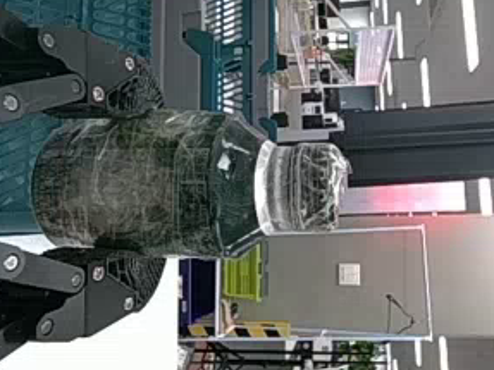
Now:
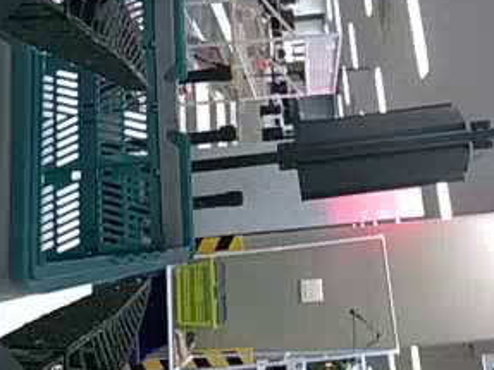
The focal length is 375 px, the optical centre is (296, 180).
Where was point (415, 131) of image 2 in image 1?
[465, 126]
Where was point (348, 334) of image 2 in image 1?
[383, 318]
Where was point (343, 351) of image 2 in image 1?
[375, 334]
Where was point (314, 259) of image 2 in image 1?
[353, 244]
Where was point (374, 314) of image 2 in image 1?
[409, 301]
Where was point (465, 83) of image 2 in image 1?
out of view
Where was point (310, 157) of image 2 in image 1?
[360, 146]
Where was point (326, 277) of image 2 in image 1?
[364, 263]
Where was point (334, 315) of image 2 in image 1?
[370, 299]
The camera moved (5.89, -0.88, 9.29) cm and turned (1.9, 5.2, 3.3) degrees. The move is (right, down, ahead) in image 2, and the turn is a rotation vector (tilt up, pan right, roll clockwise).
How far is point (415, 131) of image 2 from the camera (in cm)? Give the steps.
In image 1: (465, 126)
Lens distortion: small
Without the rotation = (465, 126) rotated by (-1.9, -5.2, -3.3) degrees = (422, 132)
Disparity in x = 422 − 415 = 7 px, too small to triangulate
Depth by eye ≈ 148.3 cm
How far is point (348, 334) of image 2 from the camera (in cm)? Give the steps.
In image 1: (383, 318)
Lens distortion: small
Without the rotation = (383, 318) rotated by (-1.9, -5.2, -3.3) degrees = (357, 325)
Disparity in x = 357 − 348 = 9 px, too small to triangulate
Depth by eye ≈ 205.3 cm
